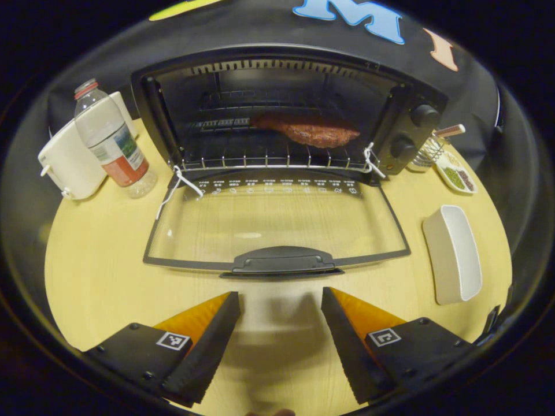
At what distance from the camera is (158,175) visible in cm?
25.2

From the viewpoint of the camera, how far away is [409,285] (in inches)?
6.53

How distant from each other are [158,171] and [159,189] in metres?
0.05

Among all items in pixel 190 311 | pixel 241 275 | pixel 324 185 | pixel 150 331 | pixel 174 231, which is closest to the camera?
pixel 150 331

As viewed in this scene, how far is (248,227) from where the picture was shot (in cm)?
20.3

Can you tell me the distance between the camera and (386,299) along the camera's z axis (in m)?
0.16

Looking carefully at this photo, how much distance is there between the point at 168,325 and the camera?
75 mm

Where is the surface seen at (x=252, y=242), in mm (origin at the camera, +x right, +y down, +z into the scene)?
(-27, 42, 193)

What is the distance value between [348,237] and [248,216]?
4.67 inches

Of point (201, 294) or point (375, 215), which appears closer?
point (201, 294)

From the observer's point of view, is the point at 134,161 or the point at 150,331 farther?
the point at 134,161

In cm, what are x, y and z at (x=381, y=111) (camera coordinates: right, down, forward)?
(12.1, -12.8, 16.2)

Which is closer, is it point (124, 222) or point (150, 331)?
point (150, 331)

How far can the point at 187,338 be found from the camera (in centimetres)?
6.3

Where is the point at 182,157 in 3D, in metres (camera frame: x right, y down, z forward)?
(-0.123, -0.075, 0.209)

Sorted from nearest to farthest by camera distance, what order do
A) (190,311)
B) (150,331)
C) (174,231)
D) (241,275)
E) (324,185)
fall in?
1. (150,331)
2. (190,311)
3. (241,275)
4. (174,231)
5. (324,185)

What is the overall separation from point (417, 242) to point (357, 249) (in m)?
0.10

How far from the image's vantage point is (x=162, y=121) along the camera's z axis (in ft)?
0.51

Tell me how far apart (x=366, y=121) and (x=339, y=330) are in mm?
241

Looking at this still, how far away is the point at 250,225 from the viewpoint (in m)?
0.20

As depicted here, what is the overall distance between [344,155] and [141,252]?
0.944 ft

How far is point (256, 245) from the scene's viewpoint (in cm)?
19.2

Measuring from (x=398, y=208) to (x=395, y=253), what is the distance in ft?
0.34
